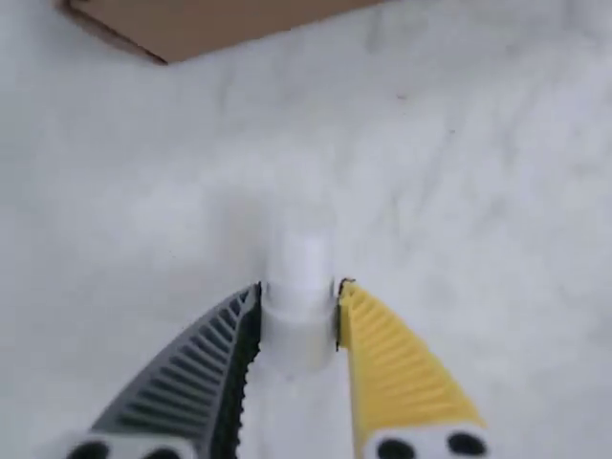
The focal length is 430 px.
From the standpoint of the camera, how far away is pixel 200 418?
8.3 centimetres

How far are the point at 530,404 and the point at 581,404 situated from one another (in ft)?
0.06

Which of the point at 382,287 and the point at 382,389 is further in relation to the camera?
the point at 382,287

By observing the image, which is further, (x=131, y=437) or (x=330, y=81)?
(x=330, y=81)

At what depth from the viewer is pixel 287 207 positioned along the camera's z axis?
166 millimetres

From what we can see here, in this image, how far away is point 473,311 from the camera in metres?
0.16

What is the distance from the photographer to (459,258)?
0.16 m

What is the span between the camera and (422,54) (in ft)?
0.54

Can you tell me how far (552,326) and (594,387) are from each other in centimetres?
2.5

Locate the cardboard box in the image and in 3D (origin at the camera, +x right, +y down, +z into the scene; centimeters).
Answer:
[192, 24], at (-3.7, -6.7, 14.1)

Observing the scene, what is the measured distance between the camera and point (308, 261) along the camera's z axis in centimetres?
12.0

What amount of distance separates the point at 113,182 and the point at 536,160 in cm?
16.1

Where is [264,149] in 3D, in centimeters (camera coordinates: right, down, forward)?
(-1.7, -3.1, 16.8)

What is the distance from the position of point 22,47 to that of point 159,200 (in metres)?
0.09

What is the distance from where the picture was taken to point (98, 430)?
79mm

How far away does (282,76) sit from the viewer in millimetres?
170

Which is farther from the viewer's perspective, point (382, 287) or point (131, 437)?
point (382, 287)

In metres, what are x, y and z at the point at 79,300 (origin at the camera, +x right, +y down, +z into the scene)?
(-0.091, 0.028, 0.174)
